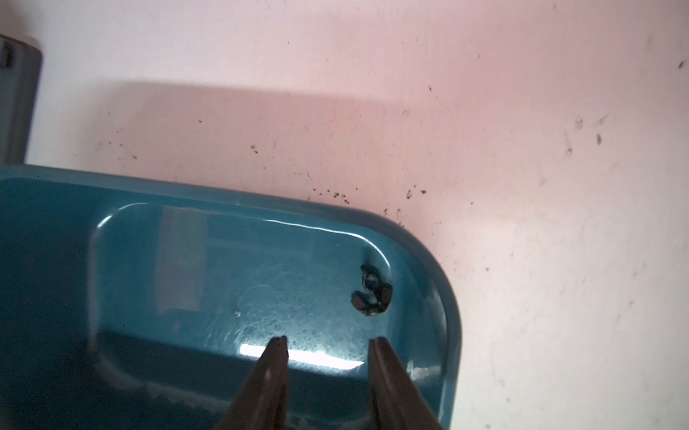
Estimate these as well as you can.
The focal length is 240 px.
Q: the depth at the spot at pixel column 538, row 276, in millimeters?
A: about 155 millimeters
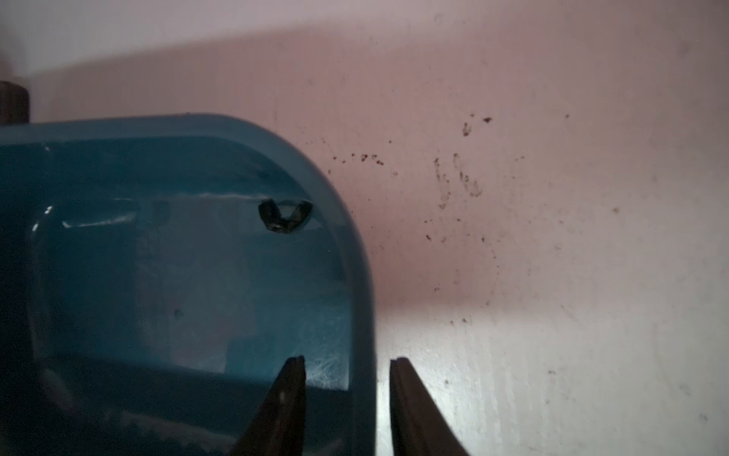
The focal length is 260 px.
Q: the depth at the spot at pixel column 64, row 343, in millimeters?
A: about 172 millimeters
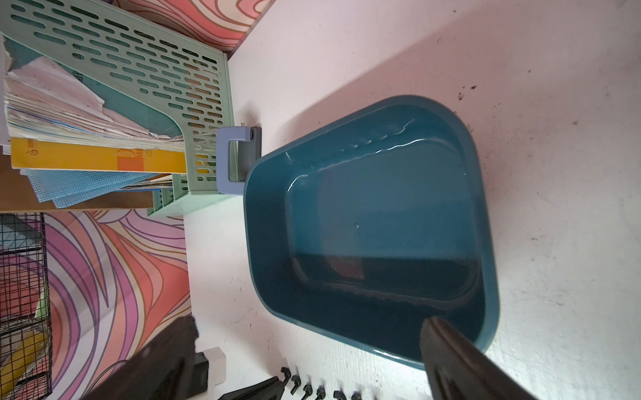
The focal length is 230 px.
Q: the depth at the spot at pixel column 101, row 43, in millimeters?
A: about 311 millimeters
